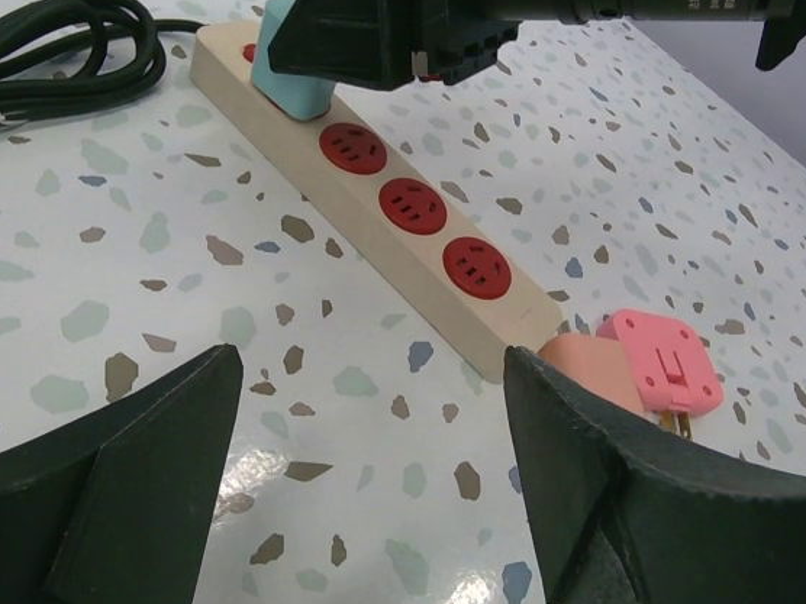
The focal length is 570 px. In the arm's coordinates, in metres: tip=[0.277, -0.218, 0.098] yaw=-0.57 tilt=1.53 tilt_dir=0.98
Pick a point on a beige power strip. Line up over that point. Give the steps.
Beige power strip: pixel (519, 317)
Spot straight below the gripper: (295, 475)
Offset right in the picture ≈ 0.094 m
Offset up in the picture ≈ 0.076 m
Picture right, in the arm's axes = (cos(yaw), sin(yaw)) = (cos(-0.57), sin(-0.57)) = (0.842, -0.540)
Picture up, in the arm's axes = (-sin(yaw), cos(yaw)) = (0.540, 0.842)
Move = offset right × picture right + offset up × picture up = 0.094 × (0.842, -0.540) + 0.076 × (0.540, 0.842) = (0.120, 0.013) m
New position = tip + move = (0.277, -0.218) + (0.120, 0.013) = (0.397, -0.205) m
Distance to move = √(0.120² + 0.013²) = 0.121 m
Lined up before the move (within 0.02 m)? 0.121 ≥ 0.02, so no
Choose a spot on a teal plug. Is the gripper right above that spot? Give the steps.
Teal plug: pixel (303, 97)
Spot straight below the gripper: (295, 475)
Offset right in the picture ≈ -0.024 m
Offset up in the picture ≈ 0.166 m
Picture right, in the arm's axes = (cos(yaw), sin(yaw)) = (cos(-0.57), sin(-0.57)) = (0.842, -0.540)
Picture up, in the arm's axes = (-sin(yaw), cos(yaw)) = (0.540, 0.842)
Move = offset right × picture right + offset up × picture up = -0.024 × (0.842, -0.540) + 0.166 × (0.540, 0.842) = (0.069, 0.153) m
New position = tip + move = (0.277, -0.218) + (0.069, 0.153) = (0.346, -0.065) m
Distance to move = √(0.069² + 0.153²) = 0.168 m
Lined up (within 0.02 m)? 0.168 ≥ 0.02, so no
